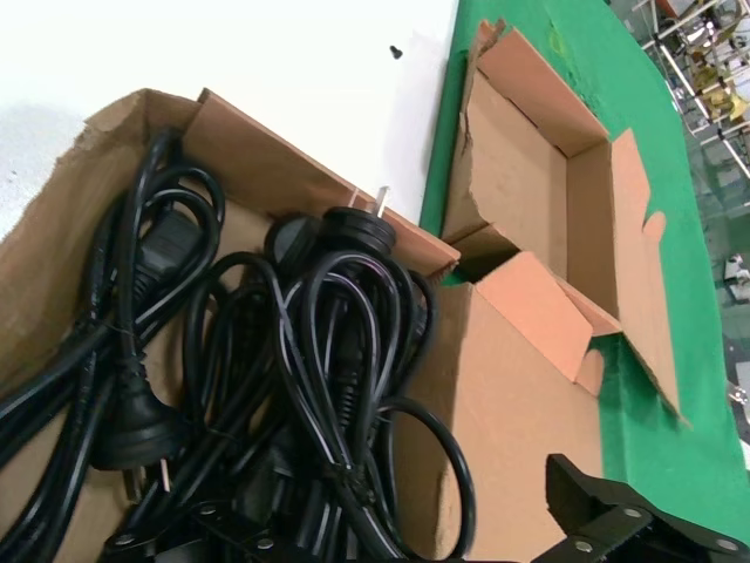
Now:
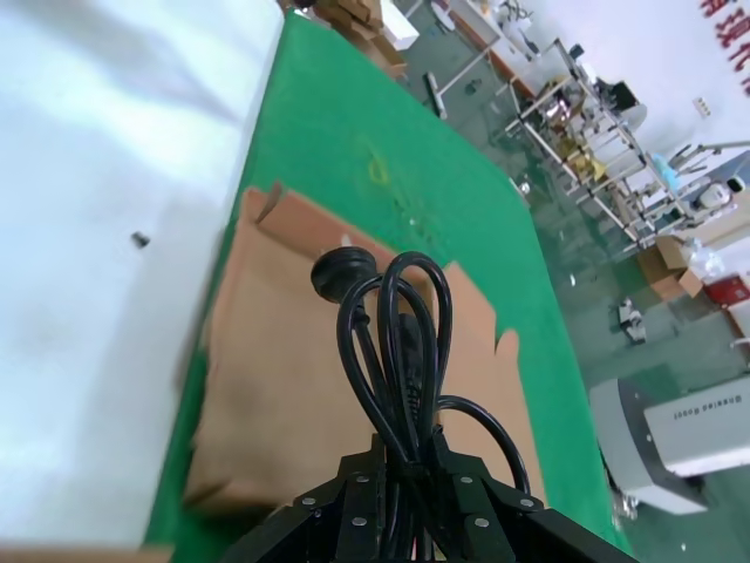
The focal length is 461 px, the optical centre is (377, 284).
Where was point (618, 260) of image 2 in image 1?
[733, 216]
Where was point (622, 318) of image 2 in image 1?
[728, 274]
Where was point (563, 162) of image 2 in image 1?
[696, 95]
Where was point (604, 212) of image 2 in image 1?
[731, 160]
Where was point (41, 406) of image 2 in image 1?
[349, 154]
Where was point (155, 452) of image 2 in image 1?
[414, 210]
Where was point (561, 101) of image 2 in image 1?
[709, 23]
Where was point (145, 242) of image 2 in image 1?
[399, 54]
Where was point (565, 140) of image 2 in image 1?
[704, 70]
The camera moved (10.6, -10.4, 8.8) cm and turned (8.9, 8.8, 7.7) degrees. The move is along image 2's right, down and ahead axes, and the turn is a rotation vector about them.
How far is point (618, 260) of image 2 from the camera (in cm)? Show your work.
Same point in image 1: (733, 216)
Lens distortion: small
Corrected for the turn = (733, 216) rotated by (-8.9, -8.8, -7.7) degrees = (621, 254)
Disparity in y = 254 - 260 = -6 px, too small to triangulate
Depth ≈ 463.7 cm
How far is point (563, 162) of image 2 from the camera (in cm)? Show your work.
Same point in image 1: (696, 95)
Lens distortion: small
Corrected for the turn = (696, 95) rotated by (-8.9, -8.8, -7.7) degrees = (569, 155)
Disparity in y = 155 - 162 = -7 px, too small to triangulate
Depth ≈ 457.0 cm
